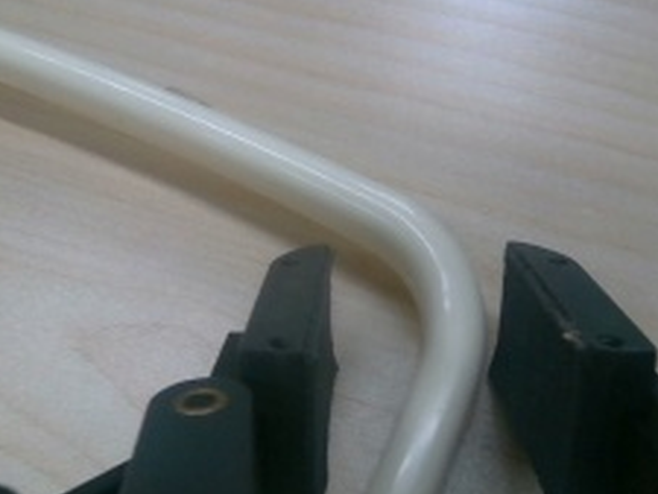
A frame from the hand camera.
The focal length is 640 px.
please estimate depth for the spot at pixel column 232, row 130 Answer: 0.127 m
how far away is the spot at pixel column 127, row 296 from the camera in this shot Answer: 0.122 m
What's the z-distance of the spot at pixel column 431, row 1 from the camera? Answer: 0.163 m
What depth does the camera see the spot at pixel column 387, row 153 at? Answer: 0.137 m
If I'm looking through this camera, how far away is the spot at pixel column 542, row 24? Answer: 0.156 m
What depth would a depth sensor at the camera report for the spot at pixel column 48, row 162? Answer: 0.141 m
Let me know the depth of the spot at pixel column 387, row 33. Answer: 0.157 m
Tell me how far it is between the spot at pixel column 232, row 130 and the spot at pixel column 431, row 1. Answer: 0.071 m
